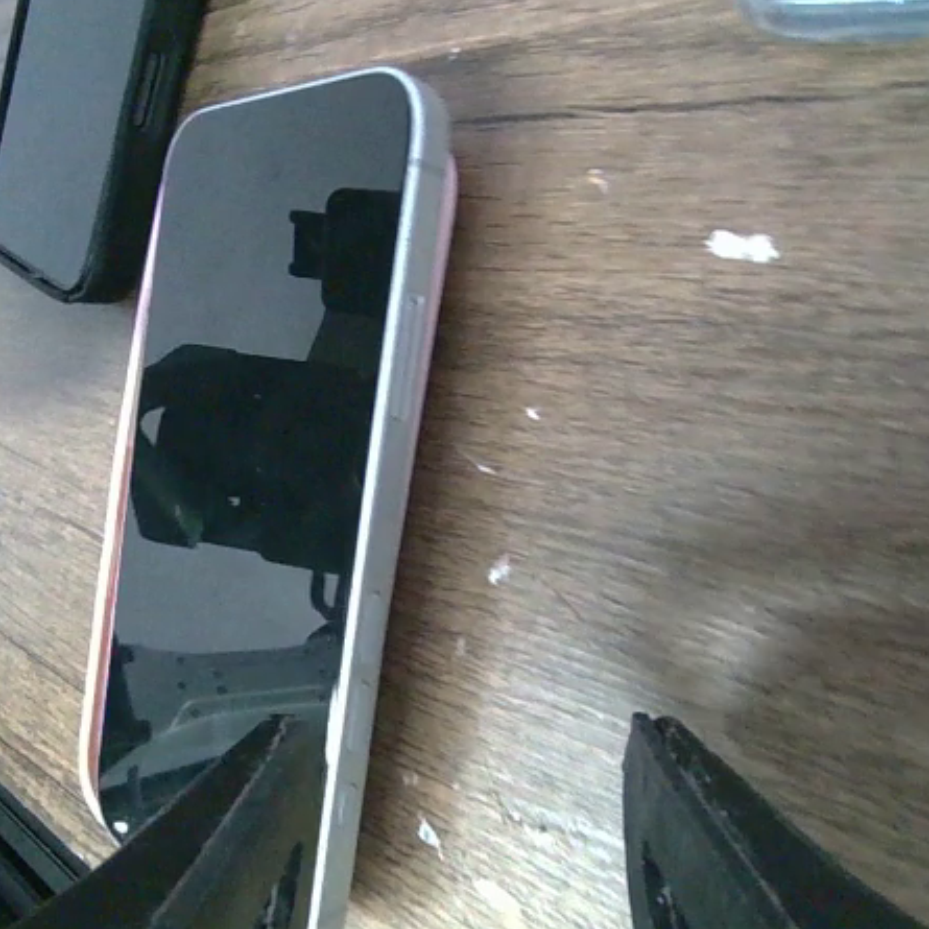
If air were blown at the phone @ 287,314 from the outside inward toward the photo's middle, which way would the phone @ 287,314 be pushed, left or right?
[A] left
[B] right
B
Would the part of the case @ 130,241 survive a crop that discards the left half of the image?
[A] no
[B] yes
A
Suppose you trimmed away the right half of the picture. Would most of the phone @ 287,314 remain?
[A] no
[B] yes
B
